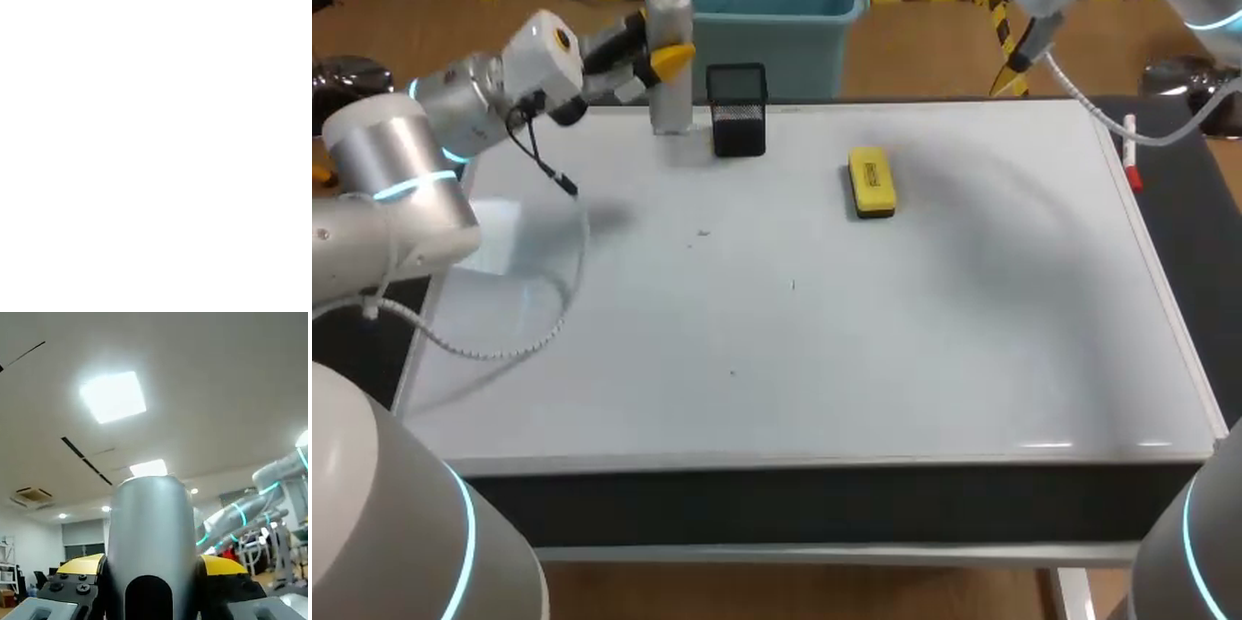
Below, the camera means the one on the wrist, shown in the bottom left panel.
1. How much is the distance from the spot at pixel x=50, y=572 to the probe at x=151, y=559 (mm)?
Roughly 6124 mm
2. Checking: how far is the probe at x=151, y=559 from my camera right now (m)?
Roughly 0.080 m
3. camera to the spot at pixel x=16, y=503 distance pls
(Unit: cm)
Roughly 377.7 cm
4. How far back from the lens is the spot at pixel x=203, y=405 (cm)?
Roughly 229.1 cm
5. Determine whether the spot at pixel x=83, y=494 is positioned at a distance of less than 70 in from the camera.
No
